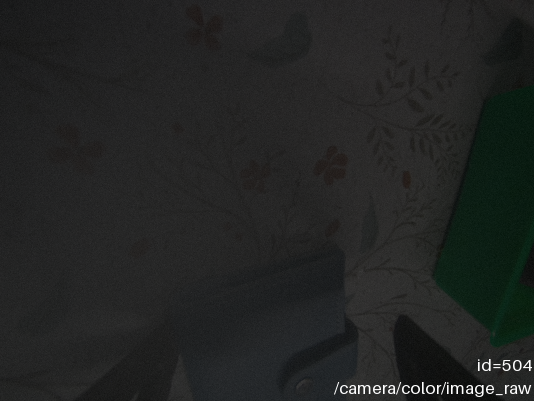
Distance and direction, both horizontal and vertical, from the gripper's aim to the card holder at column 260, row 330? left 10 mm; up 0 mm
